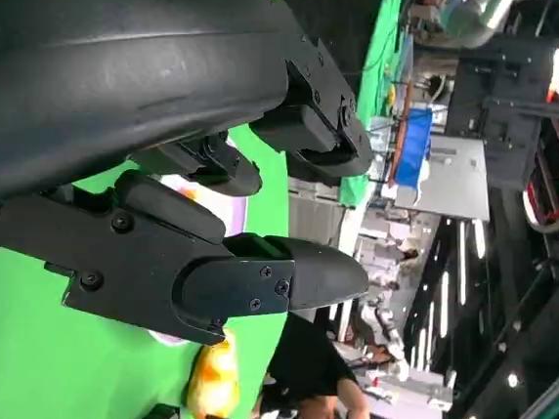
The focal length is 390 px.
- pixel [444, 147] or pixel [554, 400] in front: pixel [444, 147]
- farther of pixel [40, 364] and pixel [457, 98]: pixel [457, 98]
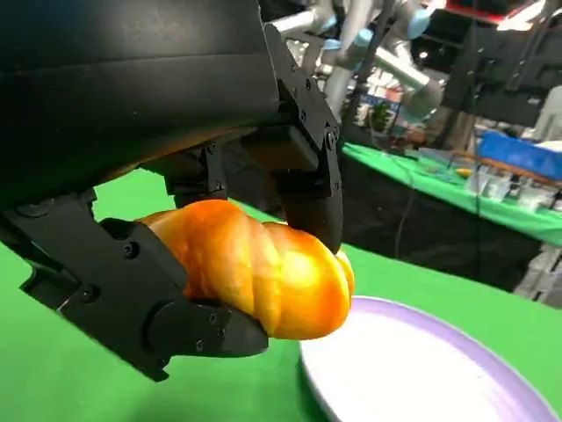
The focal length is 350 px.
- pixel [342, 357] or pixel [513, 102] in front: pixel [342, 357]
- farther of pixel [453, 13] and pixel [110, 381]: pixel [453, 13]
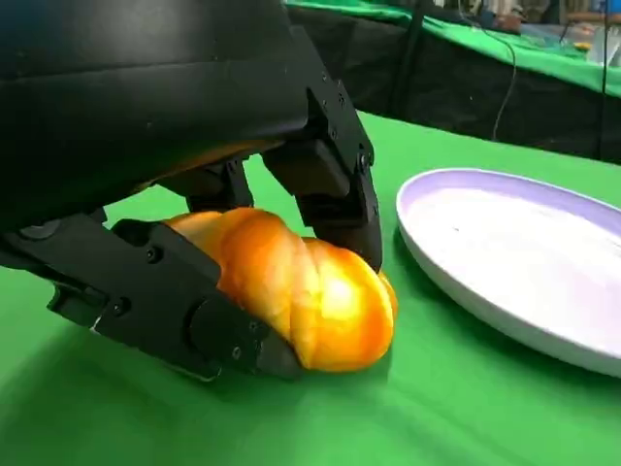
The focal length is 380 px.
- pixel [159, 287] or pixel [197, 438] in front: pixel [159, 287]
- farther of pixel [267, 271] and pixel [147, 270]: pixel [267, 271]
